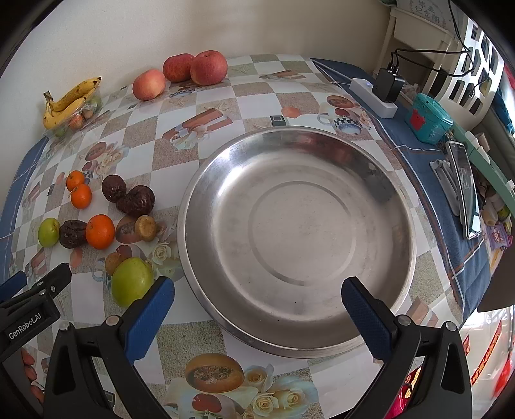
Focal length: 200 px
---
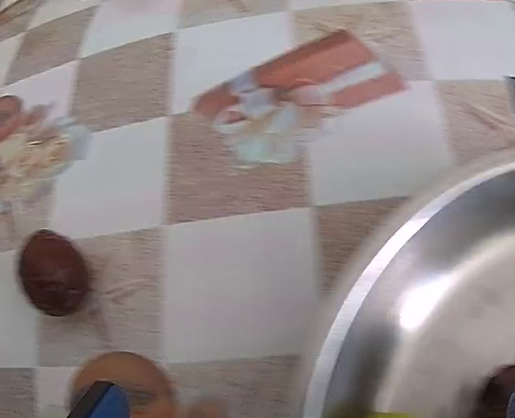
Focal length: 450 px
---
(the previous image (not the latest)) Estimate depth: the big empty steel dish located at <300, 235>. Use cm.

Around 19.3cm.

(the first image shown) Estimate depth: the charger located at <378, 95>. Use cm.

I'd say 27.6cm.

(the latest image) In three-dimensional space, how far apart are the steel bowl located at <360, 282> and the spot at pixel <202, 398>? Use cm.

I'd say 7.8cm.

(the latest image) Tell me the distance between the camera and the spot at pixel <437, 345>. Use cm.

It's roughly 15.4cm from the lens.

